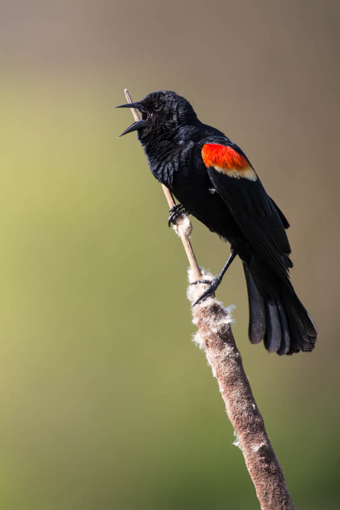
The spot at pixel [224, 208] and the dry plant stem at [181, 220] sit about 1.4 inches from each other.
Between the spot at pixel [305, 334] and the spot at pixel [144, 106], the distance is 7.5 inches.
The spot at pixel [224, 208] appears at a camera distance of 21.4 inches.
